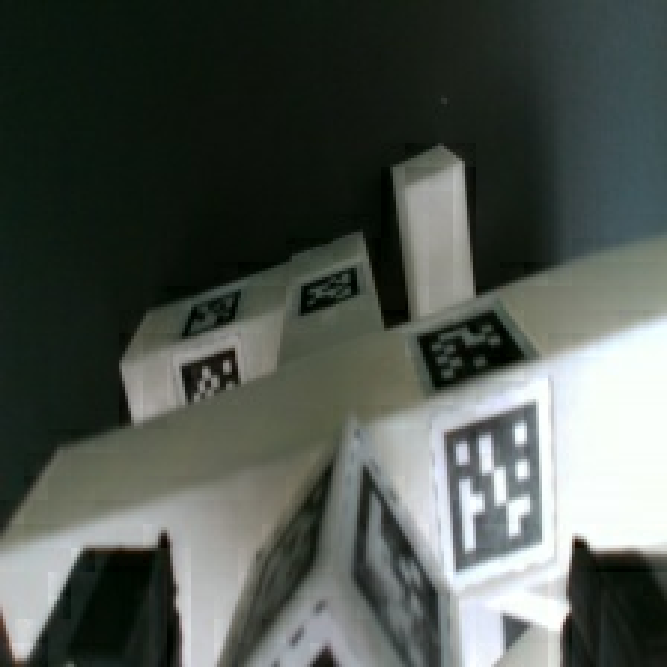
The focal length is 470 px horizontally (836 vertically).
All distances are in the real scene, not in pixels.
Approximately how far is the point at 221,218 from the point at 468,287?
0.098 metres

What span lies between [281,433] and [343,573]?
42 mm

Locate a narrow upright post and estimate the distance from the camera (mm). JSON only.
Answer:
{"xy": [436, 233], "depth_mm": 164}

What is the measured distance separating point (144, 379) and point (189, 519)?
0.078 m

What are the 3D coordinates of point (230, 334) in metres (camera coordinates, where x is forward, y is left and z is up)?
(0.169, 0.039, -0.001)

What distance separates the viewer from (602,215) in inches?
7.77

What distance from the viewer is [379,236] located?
19.4 centimetres

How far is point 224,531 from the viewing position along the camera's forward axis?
0.335 feet

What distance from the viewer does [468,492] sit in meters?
0.104

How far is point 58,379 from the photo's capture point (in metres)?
0.199

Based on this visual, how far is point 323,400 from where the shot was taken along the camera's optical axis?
0.112 meters

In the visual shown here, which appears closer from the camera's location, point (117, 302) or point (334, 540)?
point (334, 540)

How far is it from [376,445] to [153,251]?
0.127 meters

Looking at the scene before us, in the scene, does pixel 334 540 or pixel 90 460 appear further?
pixel 90 460

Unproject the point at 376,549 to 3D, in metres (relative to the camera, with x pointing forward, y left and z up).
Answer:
(0.078, -0.006, -0.021)

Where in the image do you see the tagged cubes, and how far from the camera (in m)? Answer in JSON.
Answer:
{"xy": [448, 477], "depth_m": 0.103}

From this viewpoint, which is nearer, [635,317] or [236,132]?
[635,317]

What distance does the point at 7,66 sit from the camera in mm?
176

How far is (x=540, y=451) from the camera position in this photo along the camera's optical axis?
10.3 cm
